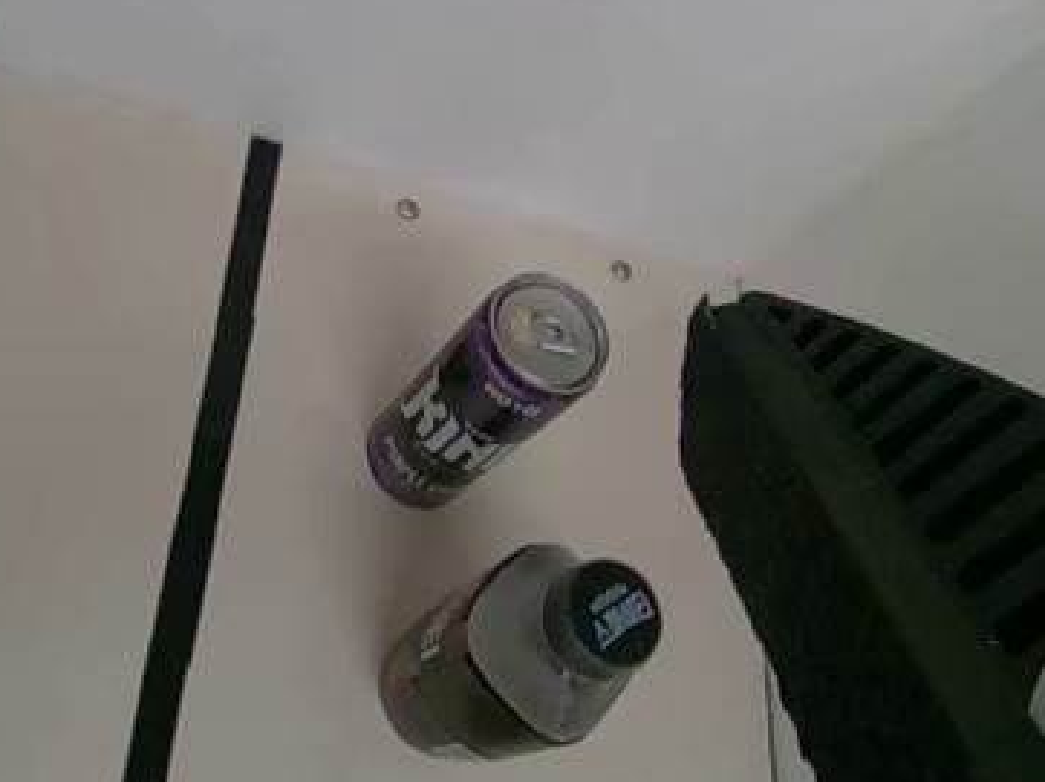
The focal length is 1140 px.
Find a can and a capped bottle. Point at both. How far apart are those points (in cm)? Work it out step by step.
Can: at (469, 408), depth ≈ 48.5 cm
Capped bottle: at (500, 665), depth ≈ 42.2 cm
Difference in the image plane ≈ 8.8 cm
Depth difference = 48.5 − 42.2 = 6.3 cm
Straight-line distance = √(difference in the image plane² + depth difference²) = √(8.8² + 6.3²) = 10.8 cm
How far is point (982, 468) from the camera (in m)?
0.081
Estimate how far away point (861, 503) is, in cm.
8.2
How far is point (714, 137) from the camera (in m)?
0.620
